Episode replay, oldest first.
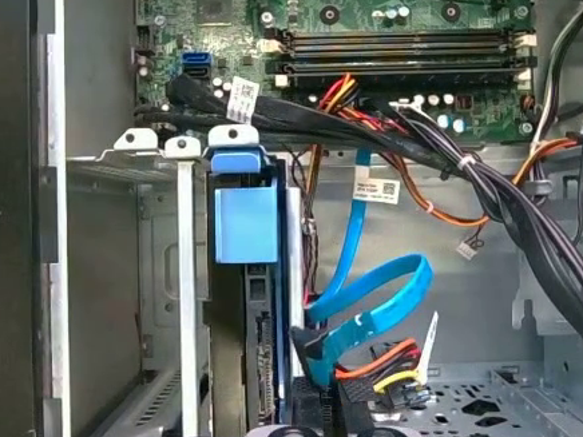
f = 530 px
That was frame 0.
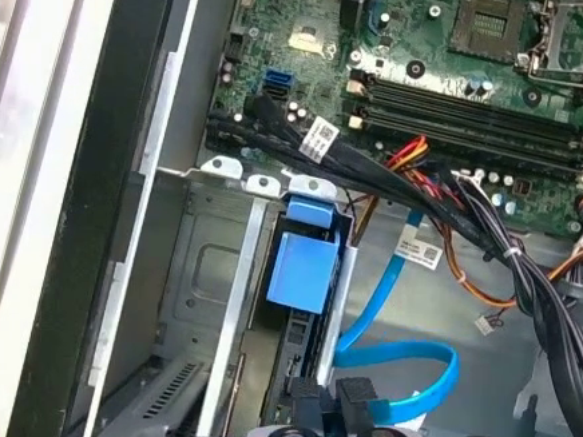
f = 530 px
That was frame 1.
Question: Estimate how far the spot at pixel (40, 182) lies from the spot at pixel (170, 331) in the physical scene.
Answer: 13.6 centimetres

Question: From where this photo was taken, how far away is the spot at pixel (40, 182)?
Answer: 36.3 centimetres

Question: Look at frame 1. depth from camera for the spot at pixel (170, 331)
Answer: 35.2 centimetres

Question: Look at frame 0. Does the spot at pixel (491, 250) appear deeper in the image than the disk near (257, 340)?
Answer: Yes

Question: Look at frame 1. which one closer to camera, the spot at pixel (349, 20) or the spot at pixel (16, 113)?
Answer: The spot at pixel (349, 20)

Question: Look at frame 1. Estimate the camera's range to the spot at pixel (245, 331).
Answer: 20.2 centimetres

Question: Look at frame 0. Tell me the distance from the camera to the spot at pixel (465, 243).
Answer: 33.5 centimetres

